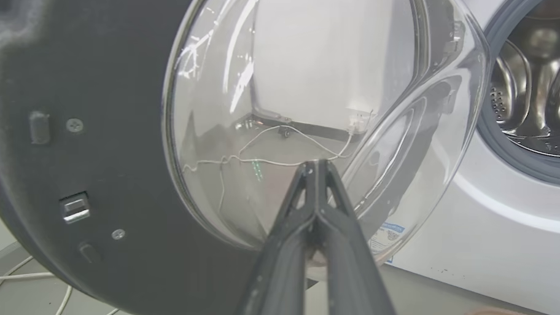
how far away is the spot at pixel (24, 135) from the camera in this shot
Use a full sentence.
The depth of the spot at pixel (24, 135) is 6.2 inches.

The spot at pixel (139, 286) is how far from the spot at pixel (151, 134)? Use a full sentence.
As the crow flies, the spot at pixel (151, 134) to the spot at pixel (139, 286) is 4.3 inches.

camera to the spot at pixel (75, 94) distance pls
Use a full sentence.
The spot at pixel (75, 94) appears at a camera distance of 6.4 inches.

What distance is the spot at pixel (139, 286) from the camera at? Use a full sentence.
Looking through the camera, the spot at pixel (139, 286) is about 8.8 inches away.

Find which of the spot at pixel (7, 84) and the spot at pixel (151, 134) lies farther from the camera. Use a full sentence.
Of the spot at pixel (7, 84) and the spot at pixel (151, 134), the more remote from the camera is the spot at pixel (151, 134).

